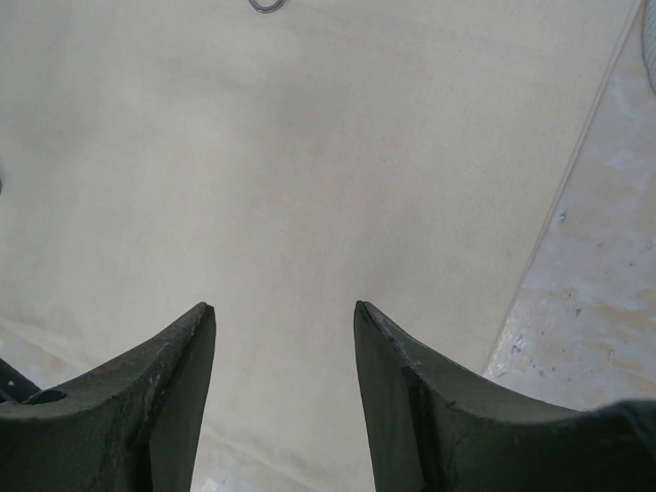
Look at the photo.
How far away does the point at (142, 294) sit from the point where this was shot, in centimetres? 31.8 cm
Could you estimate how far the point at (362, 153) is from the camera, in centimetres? 28.7 cm
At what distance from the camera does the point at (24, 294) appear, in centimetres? 33.6 cm
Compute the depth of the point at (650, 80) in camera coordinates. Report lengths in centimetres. 26.1 cm
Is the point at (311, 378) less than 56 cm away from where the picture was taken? Yes
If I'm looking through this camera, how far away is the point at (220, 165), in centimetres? 30.3 cm
